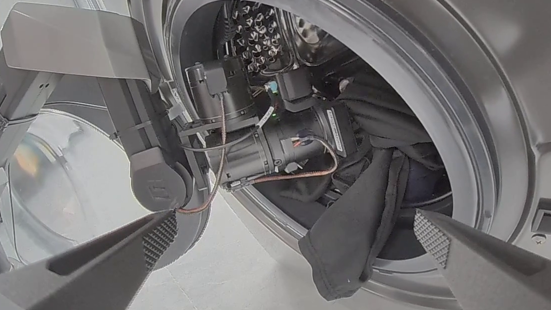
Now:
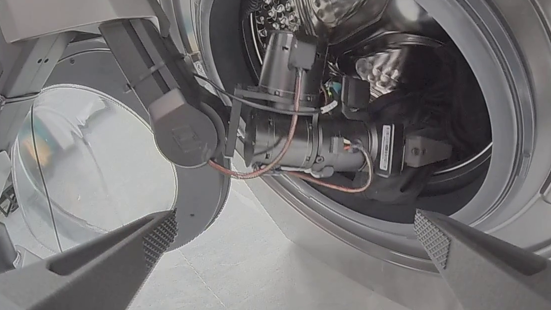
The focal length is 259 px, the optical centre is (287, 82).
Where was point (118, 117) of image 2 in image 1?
[93, 140]
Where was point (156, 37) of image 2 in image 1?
moved
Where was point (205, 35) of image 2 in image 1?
[178, 66]
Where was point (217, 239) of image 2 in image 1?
[203, 257]
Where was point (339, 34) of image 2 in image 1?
[321, 55]
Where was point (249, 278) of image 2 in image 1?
[233, 297]
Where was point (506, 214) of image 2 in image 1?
hidden
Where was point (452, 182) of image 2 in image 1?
hidden
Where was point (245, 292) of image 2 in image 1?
out of view
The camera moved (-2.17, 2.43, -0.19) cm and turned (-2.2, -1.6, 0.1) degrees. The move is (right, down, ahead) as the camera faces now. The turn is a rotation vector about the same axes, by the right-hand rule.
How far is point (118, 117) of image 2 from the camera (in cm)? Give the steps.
Match in image 1: (93, 140)
Lens distortion: too large to triangulate
Depth by eye: about 32.1 cm
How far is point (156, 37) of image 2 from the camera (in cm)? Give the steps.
Match in image 1: it moved, so can't triangulate
Depth by eye: about 21.0 cm
